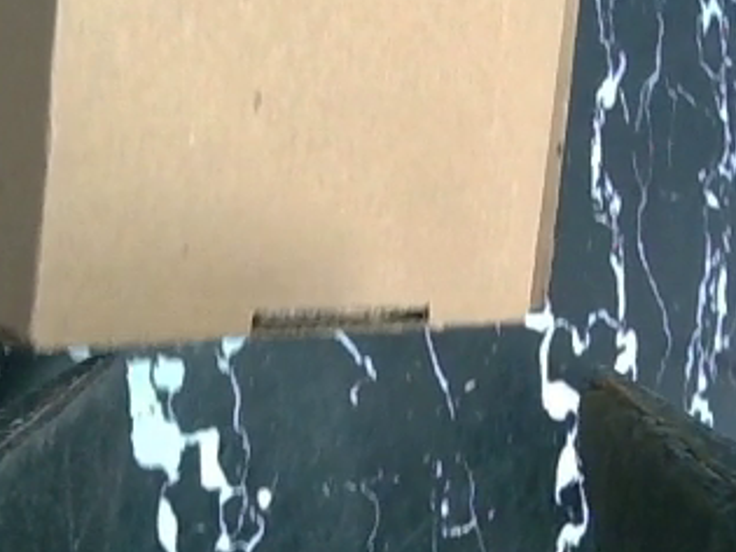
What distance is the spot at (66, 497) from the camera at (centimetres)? 11.9 centimetres.
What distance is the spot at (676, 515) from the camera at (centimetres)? 10.3 centimetres.
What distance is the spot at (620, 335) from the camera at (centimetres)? 33.5 centimetres.
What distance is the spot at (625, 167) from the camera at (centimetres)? 32.1 centimetres.
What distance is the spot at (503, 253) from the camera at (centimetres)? 21.3 centimetres.
